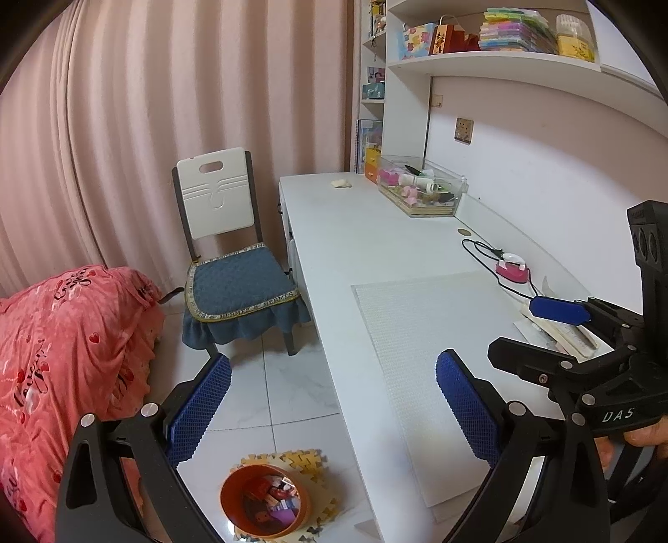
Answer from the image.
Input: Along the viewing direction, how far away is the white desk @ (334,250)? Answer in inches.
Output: 24.3 inches.
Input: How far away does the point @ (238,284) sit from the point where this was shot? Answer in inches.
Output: 38.3 inches.
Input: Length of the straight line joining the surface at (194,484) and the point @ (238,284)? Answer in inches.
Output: 33.7 inches.
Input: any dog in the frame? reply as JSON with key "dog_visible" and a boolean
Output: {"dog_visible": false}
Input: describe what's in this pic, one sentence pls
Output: A wide-angle view of a room with a white desk, a chair with a blue skirted seat cover, pink curtains and a red-pink patterned blanket, with black gripper arms in the foreground.
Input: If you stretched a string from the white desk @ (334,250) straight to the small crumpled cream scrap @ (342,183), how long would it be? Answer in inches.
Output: 20.0 inches.
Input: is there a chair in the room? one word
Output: Yes
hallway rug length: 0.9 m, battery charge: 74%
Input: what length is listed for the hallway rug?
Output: 0.9 m
